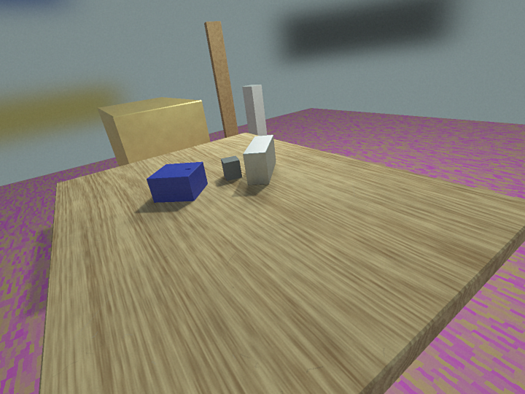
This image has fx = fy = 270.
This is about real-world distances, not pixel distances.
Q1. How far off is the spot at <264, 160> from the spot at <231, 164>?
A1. About 0.078 m

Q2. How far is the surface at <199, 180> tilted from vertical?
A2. About 0 degrees

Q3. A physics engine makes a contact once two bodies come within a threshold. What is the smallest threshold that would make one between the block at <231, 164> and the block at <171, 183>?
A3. About 0.036 m

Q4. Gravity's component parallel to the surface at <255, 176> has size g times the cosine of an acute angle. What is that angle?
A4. About 0 degrees

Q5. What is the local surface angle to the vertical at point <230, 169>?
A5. About 0 degrees

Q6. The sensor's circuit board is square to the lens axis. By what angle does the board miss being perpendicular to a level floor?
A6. About 26 degrees

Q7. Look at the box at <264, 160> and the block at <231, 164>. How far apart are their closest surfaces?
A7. About 0.019 m

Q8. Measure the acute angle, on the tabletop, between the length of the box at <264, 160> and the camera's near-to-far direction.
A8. About 12 degrees

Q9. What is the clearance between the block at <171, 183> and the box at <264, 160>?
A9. About 0.082 m

